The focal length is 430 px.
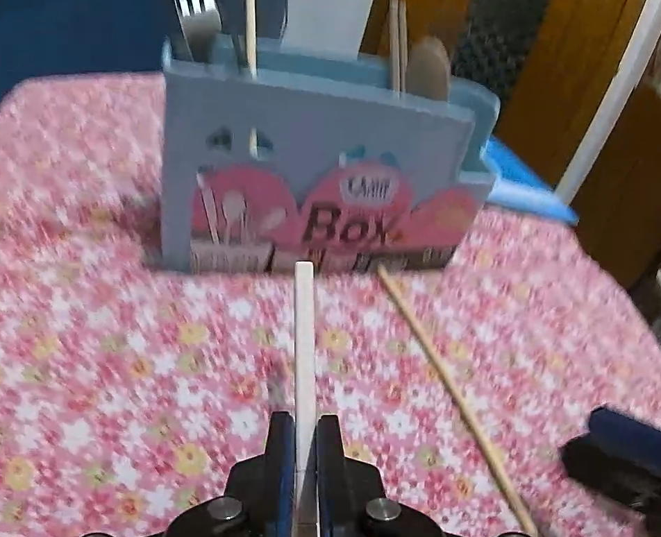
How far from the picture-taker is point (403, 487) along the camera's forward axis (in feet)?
0.509

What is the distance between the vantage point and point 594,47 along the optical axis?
1.115 metres

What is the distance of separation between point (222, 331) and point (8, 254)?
0.456 feet

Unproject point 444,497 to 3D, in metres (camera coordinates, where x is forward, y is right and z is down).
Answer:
(0.155, 0.049, 0.094)

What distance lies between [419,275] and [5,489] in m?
0.243

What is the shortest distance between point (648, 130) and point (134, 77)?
1321 millimetres

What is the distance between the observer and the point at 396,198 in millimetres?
216

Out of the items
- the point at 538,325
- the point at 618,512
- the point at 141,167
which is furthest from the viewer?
the point at 141,167

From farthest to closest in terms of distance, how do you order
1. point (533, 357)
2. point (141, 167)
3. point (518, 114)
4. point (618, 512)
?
point (518, 114) → point (141, 167) → point (533, 357) → point (618, 512)

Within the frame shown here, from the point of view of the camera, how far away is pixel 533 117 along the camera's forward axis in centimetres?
133.5

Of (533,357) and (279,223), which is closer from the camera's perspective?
(279,223)

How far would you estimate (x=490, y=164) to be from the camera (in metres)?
0.255

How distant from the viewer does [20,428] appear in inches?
5.00

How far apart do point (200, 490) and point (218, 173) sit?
133 mm

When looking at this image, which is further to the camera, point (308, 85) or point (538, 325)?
point (538, 325)

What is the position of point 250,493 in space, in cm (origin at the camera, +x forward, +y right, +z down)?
(8.1, -1.7, 4.8)

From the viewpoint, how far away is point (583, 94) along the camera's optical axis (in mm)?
1231

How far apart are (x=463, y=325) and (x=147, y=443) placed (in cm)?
17.7

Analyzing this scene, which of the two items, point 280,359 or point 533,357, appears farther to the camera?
point 533,357

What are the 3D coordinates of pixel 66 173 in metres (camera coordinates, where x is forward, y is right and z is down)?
(0.254, -0.183, -0.072)

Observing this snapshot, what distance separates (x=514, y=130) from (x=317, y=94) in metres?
1.450

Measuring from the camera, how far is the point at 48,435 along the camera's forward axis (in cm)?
13.0

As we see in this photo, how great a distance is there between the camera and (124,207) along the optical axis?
0.797ft
